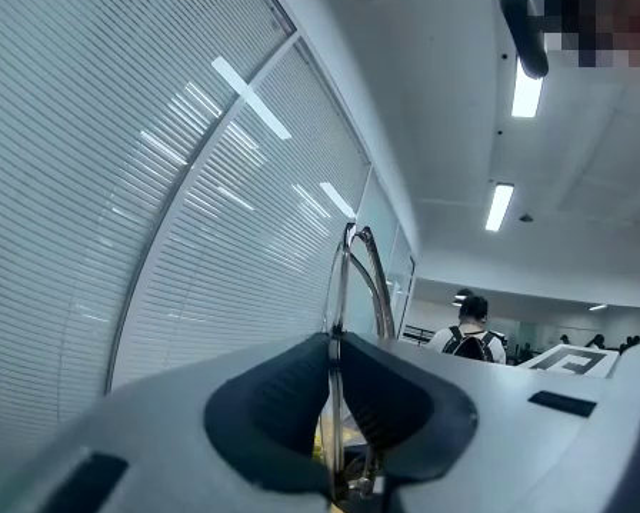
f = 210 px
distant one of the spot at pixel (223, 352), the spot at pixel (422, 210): The spot at pixel (422, 210).
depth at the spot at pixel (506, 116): 1.7 meters.
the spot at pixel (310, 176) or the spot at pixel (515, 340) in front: The spot at pixel (310, 176).
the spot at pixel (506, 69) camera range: 1.3 meters.
